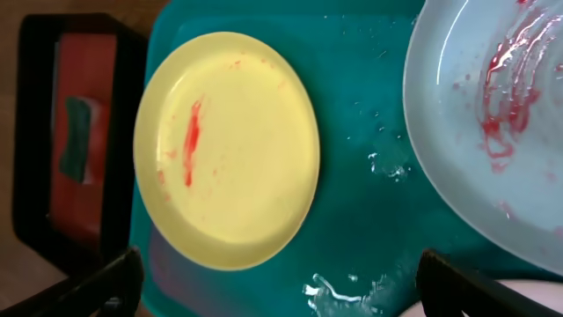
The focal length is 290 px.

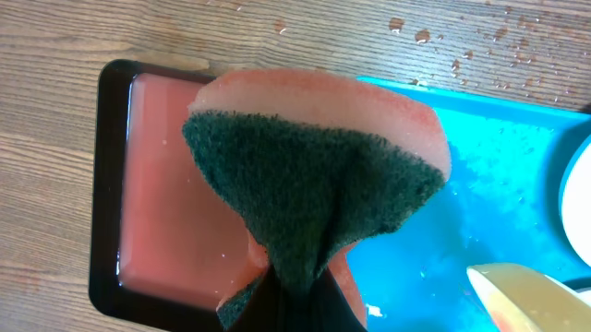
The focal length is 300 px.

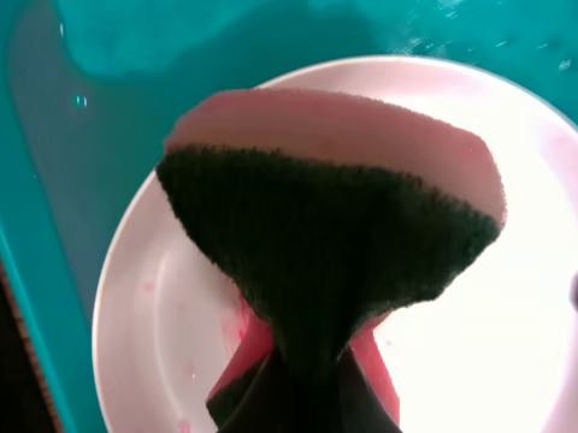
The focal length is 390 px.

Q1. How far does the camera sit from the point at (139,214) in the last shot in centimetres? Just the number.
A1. 15.1

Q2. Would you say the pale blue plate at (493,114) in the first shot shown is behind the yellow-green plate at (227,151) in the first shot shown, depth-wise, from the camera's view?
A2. No

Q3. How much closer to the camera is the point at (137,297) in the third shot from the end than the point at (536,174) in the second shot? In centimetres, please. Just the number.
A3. 19.0

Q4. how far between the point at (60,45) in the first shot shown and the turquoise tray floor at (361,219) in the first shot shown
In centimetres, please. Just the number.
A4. 41.0

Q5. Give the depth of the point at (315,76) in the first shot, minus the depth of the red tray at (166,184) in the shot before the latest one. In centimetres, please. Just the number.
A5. -12.1

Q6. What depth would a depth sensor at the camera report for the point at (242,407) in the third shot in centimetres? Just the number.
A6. 6.3

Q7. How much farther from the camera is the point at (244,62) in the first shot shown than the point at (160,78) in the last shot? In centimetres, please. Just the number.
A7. 7.4

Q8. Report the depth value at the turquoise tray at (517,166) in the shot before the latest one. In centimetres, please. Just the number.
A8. 28.3

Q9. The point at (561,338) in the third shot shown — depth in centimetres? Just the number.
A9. 15.3

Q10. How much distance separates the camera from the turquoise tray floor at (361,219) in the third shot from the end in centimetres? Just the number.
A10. 19.7

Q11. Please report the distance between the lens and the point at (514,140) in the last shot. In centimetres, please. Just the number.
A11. 14.2

